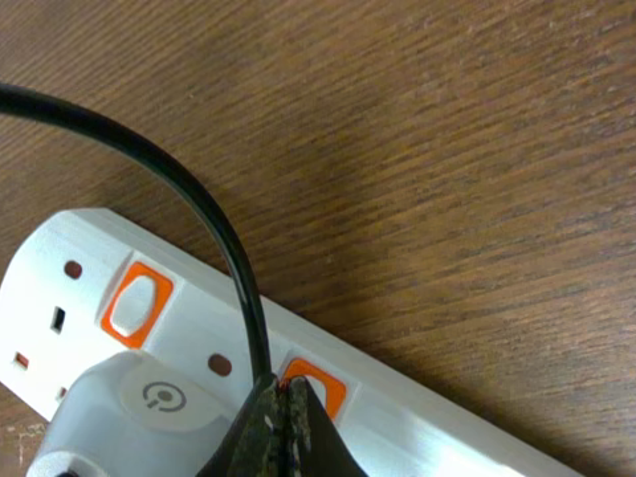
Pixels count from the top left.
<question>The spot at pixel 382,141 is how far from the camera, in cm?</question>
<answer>approximately 11.6 cm</answer>
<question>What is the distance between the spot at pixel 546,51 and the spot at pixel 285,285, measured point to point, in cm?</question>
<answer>approximately 8.9 cm</answer>
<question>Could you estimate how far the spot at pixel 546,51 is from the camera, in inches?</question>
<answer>approximately 4.0 in</answer>
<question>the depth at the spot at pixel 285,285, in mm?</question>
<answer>approximately 129 mm</answer>
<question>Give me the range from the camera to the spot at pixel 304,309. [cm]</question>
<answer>approximately 12.8 cm</answer>
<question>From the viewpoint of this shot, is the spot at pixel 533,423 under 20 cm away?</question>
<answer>yes</answer>
